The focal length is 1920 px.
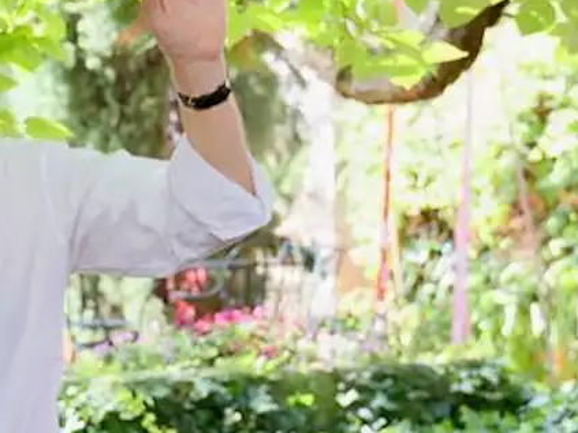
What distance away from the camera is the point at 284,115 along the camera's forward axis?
832 cm

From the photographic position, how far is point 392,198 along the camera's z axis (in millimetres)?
8618

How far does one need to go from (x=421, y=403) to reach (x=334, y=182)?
10.8 ft

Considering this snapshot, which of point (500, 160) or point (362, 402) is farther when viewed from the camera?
point (500, 160)

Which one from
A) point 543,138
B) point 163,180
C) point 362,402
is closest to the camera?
point 163,180

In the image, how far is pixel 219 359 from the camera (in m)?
6.87

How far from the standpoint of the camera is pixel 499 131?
829cm

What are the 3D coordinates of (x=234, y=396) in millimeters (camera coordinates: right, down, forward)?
(-174, 572, 6123)

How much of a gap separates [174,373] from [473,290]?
6.86 feet

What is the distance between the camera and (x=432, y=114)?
876cm

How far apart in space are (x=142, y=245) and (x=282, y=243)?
7.33 metres

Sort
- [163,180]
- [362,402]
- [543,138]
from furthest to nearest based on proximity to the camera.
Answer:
[543,138] → [362,402] → [163,180]

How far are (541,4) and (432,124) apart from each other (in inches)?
246

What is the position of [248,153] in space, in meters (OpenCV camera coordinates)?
(-0.04, -0.06, 1.71)

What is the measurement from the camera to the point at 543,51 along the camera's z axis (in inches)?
312

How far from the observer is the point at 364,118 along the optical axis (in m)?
9.00

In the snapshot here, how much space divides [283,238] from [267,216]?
766 centimetres

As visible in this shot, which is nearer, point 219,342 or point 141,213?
point 141,213

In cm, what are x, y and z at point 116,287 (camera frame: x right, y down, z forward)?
(-74, 30, 826)

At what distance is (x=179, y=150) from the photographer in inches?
67.4

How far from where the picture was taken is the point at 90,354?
722 centimetres

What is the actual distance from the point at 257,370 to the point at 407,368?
50 centimetres
